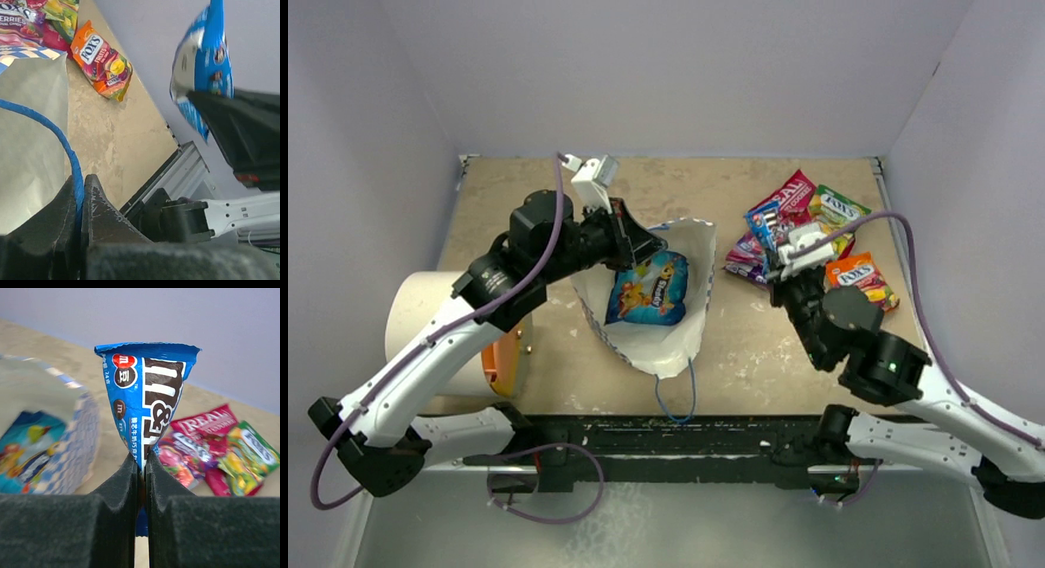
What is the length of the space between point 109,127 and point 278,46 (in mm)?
375

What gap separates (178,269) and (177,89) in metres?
0.239

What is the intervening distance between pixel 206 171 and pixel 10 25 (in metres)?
0.613

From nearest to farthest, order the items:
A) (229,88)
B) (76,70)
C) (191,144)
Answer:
1. (229,88)
2. (76,70)
3. (191,144)

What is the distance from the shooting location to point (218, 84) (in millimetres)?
237

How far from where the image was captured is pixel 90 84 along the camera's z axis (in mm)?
658

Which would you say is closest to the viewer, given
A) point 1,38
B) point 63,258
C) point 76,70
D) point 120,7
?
point 63,258

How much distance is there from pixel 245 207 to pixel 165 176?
0.750 feet

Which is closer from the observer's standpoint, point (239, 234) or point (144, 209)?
point (144, 209)

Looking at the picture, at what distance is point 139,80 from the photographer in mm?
837

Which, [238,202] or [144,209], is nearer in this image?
[238,202]

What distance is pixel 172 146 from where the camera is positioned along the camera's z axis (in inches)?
31.68

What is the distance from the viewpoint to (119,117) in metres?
0.694

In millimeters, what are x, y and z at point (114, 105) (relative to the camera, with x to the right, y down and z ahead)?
(-59, -78, 694)

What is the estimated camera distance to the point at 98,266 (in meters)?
0.033

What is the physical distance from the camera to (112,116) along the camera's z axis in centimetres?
68.0

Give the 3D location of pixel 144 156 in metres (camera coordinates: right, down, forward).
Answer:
(0.008, 0.037, 0.719)

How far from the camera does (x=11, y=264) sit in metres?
0.037

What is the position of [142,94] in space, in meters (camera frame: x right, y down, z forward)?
(0.005, -0.115, 0.780)

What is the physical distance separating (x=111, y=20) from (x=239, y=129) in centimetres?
64.5

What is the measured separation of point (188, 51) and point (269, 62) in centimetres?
50.5

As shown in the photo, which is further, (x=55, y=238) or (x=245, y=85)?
(x=245, y=85)

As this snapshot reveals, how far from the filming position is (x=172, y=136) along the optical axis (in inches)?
32.72
